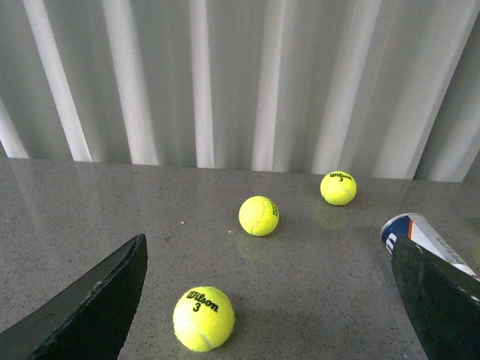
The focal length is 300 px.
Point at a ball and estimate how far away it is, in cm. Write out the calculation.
Location: (204, 316)
Endpoints: (173, 319), (234, 319)
Apparent size = 234 − 173 = 61 px
Actual size ≈ 6.7 cm
Depth = focal length × actual size ÷ apparent size = 300 × 6.7 ÷ 61 = 33.0 cm
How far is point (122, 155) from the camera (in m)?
0.737
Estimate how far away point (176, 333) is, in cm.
32.2
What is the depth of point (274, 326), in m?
0.369
